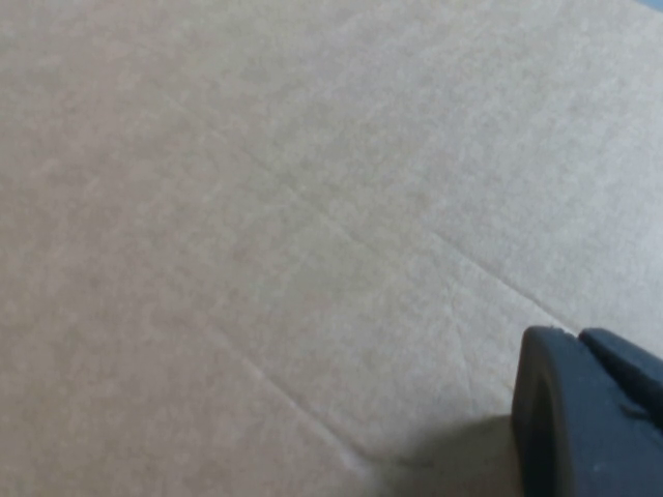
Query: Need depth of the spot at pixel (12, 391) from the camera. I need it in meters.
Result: approximately 0.129 m
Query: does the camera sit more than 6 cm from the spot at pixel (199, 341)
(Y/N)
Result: Y
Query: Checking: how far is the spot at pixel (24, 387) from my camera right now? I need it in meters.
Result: approximately 0.129 m
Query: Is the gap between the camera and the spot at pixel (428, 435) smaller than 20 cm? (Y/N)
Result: Y
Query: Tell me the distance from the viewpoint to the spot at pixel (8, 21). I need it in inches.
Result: approximately 8.2 in
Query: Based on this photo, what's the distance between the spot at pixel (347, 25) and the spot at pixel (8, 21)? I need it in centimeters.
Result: approximately 11.1 cm
